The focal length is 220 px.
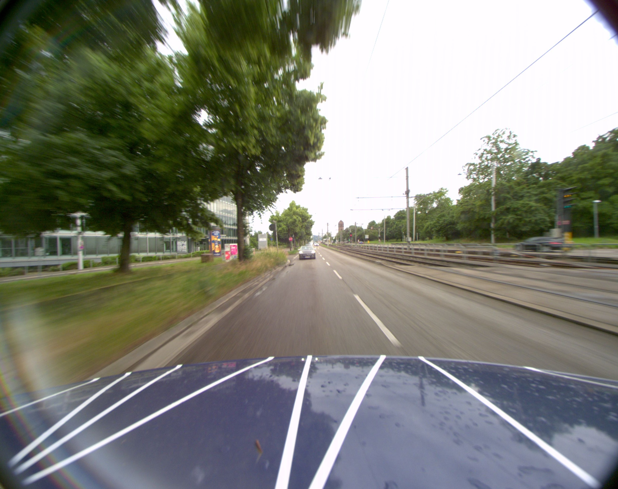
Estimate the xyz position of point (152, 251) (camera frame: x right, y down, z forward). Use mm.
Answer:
(-31723, 807, 43601)

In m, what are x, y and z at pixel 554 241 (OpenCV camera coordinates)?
(13.16, -0.29, 11.68)

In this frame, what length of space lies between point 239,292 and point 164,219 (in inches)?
334

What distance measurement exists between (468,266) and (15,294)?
62.5ft

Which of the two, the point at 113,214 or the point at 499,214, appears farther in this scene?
the point at 499,214

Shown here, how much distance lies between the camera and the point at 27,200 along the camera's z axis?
7.98 m

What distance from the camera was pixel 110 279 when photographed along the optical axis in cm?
1050

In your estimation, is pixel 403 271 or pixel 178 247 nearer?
pixel 403 271

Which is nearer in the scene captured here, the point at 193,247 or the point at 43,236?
the point at 43,236

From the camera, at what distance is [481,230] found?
106 feet

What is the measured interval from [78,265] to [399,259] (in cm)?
3791

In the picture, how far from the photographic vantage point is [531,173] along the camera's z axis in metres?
32.4

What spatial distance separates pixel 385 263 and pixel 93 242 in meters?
48.0

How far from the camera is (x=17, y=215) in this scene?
7867mm

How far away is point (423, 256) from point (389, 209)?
11500 mm

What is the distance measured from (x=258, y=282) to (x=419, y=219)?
6847cm

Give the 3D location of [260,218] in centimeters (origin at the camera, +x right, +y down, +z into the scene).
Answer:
(-305, -174, 1317)

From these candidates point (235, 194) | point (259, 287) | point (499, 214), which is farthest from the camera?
point (499, 214)

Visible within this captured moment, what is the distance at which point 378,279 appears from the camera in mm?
9549

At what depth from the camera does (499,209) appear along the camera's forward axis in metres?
28.4

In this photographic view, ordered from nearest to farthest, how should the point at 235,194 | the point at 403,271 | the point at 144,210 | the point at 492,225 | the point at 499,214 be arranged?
the point at 235,194
the point at 403,271
the point at 144,210
the point at 499,214
the point at 492,225

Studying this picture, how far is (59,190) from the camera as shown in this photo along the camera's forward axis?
23.1 feet

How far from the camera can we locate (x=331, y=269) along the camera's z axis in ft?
45.7
